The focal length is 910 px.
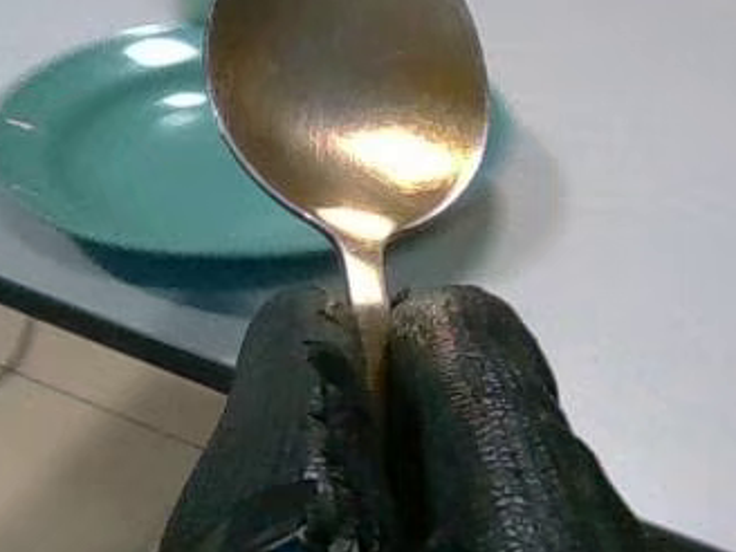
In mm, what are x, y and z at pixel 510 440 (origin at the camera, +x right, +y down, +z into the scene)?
(10, 12, 68)

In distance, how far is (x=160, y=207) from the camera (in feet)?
1.217

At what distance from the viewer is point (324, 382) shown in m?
0.072

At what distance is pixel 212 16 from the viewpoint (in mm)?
128

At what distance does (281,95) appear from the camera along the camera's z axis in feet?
0.417

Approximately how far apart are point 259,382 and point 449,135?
67 mm

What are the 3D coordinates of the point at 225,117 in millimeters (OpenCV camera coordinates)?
(-20, -22, 126)

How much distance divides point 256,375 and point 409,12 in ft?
0.244

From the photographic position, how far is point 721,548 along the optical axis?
0.249 m

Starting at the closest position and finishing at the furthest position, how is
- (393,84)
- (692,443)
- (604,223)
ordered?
(393,84)
(692,443)
(604,223)

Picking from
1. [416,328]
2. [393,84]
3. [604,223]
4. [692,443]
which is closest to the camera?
[416,328]

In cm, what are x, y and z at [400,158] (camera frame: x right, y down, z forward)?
(0.4, -1.6, 12.9)

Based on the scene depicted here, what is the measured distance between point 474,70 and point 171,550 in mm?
91

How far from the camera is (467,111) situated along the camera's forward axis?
0.437 ft

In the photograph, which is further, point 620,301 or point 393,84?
point 620,301

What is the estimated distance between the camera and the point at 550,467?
0.066 metres

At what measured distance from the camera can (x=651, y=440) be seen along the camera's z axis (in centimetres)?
28.0

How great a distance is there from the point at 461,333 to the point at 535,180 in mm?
329

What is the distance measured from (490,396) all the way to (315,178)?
0.193ft

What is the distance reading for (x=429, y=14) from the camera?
134 mm

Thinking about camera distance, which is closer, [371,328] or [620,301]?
[371,328]

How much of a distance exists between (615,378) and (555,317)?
0.034 meters
